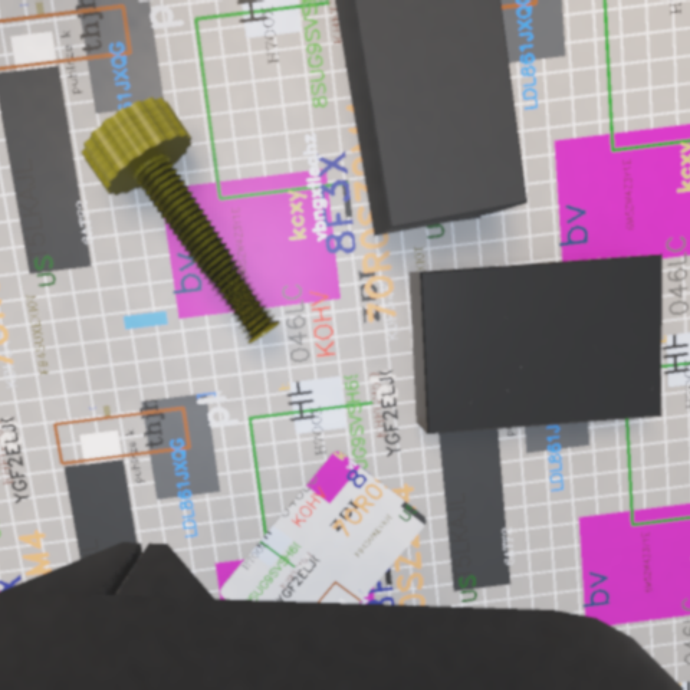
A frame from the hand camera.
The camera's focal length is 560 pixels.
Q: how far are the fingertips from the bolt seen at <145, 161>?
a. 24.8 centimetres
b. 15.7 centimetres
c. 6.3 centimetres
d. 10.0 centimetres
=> b.
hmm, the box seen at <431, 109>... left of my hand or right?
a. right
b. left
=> a.
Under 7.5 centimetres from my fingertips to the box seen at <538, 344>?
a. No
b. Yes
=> a.
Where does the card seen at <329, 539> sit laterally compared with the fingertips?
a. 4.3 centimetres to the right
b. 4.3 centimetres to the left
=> a.
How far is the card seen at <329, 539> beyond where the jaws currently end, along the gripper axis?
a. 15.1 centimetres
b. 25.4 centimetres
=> a.
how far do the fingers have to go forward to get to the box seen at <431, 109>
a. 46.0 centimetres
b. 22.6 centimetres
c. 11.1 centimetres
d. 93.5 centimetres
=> c.
